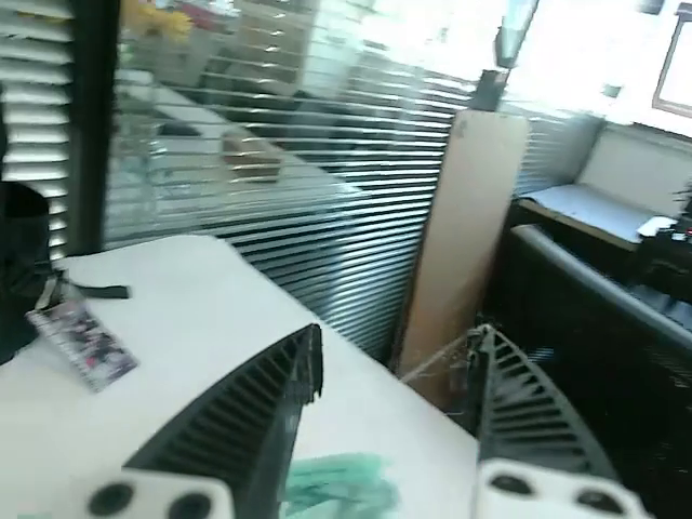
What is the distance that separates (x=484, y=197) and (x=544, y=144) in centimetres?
30.3

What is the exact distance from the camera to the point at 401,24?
85.0 cm

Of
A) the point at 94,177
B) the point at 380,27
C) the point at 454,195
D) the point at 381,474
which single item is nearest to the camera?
the point at 381,474

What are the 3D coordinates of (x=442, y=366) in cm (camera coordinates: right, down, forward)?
(23.7, 29.5, 135.5)

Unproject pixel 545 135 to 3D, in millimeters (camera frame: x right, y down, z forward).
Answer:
(511, -338, 1330)

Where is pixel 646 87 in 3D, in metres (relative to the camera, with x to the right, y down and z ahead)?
(0.900, -0.539, 1.526)

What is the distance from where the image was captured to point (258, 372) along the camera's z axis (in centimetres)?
10.4

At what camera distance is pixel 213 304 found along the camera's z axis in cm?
61.3

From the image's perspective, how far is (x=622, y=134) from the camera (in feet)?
5.11

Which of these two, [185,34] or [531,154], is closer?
[185,34]

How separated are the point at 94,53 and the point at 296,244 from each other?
47.6cm

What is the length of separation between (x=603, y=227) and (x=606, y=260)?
0.09 metres

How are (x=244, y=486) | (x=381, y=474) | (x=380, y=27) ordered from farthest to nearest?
(x=380, y=27), (x=381, y=474), (x=244, y=486)

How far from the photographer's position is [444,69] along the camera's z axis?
0.98 metres

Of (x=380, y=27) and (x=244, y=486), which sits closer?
(x=244, y=486)

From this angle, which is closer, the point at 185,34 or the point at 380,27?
the point at 185,34

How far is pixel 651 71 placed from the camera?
4.950 ft

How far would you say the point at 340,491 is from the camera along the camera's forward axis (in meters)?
0.41

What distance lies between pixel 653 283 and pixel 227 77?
3.125 ft

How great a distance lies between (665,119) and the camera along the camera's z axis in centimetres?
150.5

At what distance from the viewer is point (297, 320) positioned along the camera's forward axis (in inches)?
24.43

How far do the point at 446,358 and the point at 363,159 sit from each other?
662 millimetres

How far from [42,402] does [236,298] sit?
250 millimetres
